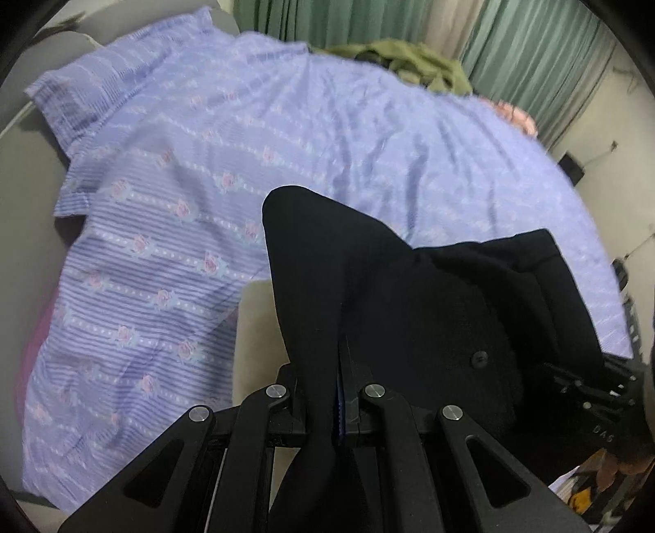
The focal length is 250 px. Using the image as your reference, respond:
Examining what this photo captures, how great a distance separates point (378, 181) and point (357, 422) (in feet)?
1.23

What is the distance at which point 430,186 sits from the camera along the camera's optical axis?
398 millimetres

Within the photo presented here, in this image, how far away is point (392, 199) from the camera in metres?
0.36

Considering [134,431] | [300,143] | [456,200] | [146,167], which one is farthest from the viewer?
[456,200]

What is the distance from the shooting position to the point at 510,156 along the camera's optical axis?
57.4 centimetres

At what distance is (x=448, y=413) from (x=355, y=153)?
423 mm

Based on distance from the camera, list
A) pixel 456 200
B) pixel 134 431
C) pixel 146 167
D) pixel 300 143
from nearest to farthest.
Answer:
pixel 134 431 → pixel 146 167 → pixel 300 143 → pixel 456 200

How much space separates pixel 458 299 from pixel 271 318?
167mm

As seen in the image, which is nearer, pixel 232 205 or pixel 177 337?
pixel 177 337

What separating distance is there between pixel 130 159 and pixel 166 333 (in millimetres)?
211

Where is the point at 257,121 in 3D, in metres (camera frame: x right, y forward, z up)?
(-0.096, 0.301, 0.226)

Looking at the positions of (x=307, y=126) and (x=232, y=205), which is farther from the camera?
(x=307, y=126)

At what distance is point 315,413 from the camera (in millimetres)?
77

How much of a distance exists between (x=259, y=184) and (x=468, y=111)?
919 mm

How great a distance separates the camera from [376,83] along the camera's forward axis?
0.65 metres

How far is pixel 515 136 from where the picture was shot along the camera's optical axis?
0.78 metres

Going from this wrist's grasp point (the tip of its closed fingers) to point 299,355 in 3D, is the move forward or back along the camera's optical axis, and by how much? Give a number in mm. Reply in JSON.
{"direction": "back", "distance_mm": 40}

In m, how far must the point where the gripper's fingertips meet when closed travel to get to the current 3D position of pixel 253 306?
0.12

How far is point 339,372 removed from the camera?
91 mm

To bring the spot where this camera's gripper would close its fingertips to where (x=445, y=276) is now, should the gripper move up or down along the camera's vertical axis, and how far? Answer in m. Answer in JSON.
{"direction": "up", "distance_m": 0.036}

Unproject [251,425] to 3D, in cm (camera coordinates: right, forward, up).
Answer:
(-2.1, 6.1, -4.2)

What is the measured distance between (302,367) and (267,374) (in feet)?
0.42

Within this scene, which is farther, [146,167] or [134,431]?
[146,167]

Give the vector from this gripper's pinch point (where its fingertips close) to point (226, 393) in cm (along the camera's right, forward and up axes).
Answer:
(-9.5, 8.2, -7.6)

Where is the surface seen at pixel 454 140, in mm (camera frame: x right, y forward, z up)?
(331, 507, 351)

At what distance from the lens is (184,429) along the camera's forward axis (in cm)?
5.4

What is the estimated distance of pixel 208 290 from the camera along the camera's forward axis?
248mm
